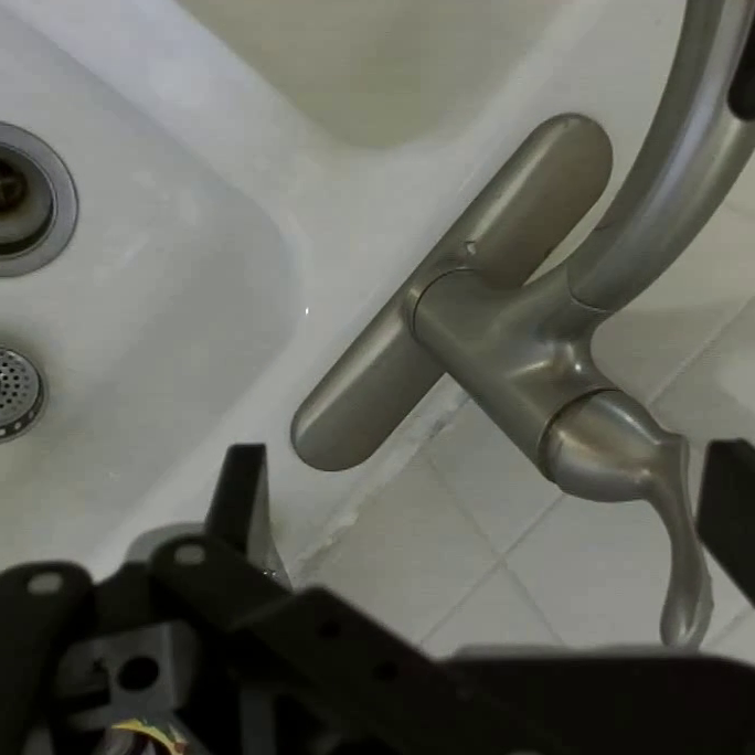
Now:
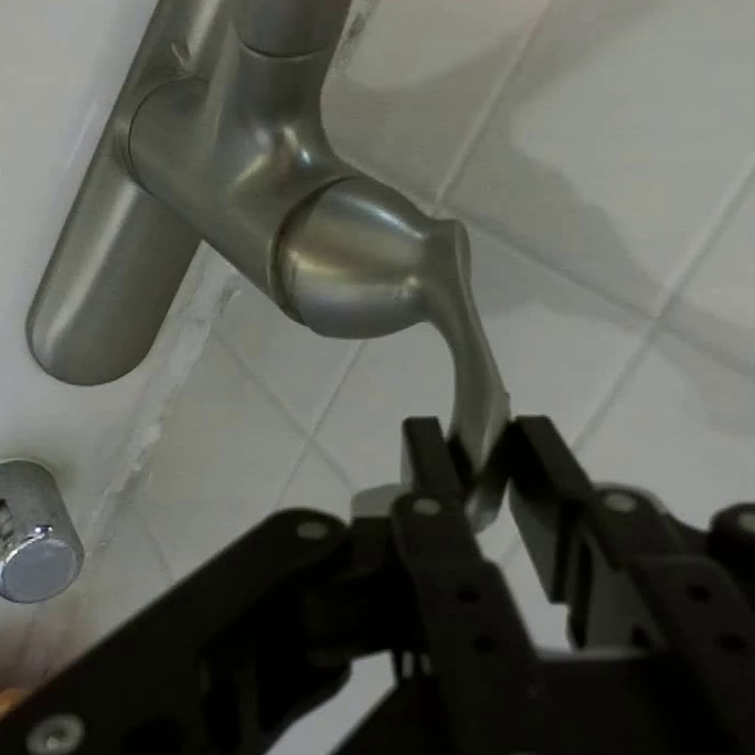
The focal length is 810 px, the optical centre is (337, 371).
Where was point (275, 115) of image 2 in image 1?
[564, 335]
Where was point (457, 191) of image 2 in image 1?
[664, 402]
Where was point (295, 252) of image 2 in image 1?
[563, 432]
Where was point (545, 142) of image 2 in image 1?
[744, 388]
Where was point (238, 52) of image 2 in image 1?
[563, 296]
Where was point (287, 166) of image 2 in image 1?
[563, 369]
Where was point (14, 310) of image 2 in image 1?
[288, 402]
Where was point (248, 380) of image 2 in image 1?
[449, 498]
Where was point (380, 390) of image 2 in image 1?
[573, 536]
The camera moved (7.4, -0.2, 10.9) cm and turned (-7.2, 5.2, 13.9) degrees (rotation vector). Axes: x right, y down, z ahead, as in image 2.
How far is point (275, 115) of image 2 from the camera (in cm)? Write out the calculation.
Same point in image 1: (564, 335)
Lens distortion: small
Without the rotation = (564, 335) rotated by (7.2, -5.2, -13.9) degrees = (463, 190)
Parallax in x = 463 − 275 = 188 px
Pixels from centre = 463 − 337 = 126 px
Depth = (focal length × move right − pixels from centre × move ahead) / parallax = (810 × 7.4 − 126 × 10.9) / 188 = (5994 − 1373.4) / 188 = 4620.6 / 188 = 24.6 cm
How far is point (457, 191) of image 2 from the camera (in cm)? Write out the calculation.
Same point in image 1: (664, 402)
Lens distortion: small
Without the rotation = (664, 402) rotated by (7.2, -5.2, -13.9) degrees = (570, 232)
Parallax in x = 570 − 457 = 113 px
Pixels from centre = 570 − 337 = 233 px
Depth = (focal length × move right − pixels from centre × move ahead) / parallax = (810 × 7.4 − 233 × 10.9) / 113 = (5994 − 2539.7) / 113 = 3454.3 / 113 = 30.6 cm
